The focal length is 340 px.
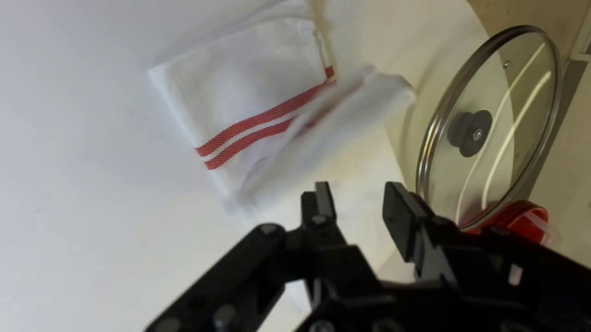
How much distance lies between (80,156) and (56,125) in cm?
2.4

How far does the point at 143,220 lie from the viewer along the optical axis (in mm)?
272

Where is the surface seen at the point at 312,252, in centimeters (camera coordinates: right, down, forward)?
(0.5, 2.9, 11.3)

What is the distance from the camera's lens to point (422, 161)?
368mm

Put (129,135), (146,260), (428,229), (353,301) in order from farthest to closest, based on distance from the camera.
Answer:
(146,260) → (129,135) → (428,229) → (353,301)

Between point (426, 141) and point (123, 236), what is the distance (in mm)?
301

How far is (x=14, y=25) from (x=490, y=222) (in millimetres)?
545

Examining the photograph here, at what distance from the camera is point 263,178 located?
0.985 feet

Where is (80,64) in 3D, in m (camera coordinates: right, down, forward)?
(-0.135, -0.064, 0.213)

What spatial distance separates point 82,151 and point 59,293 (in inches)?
4.53

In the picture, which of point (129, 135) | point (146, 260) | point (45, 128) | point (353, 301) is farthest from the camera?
point (146, 260)

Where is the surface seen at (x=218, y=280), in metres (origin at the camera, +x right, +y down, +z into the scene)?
(-0.022, 0.031, 0.094)

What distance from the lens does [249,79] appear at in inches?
10.78

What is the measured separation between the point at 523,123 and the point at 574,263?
0.50 m

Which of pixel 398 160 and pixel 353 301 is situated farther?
pixel 398 160

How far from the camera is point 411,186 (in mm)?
452

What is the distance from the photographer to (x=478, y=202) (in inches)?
21.13

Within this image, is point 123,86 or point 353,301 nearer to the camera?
point 353,301

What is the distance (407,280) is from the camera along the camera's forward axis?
0.53m

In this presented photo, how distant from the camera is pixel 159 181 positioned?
26.7 centimetres

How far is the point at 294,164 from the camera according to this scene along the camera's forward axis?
299 millimetres

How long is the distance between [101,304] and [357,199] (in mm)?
268
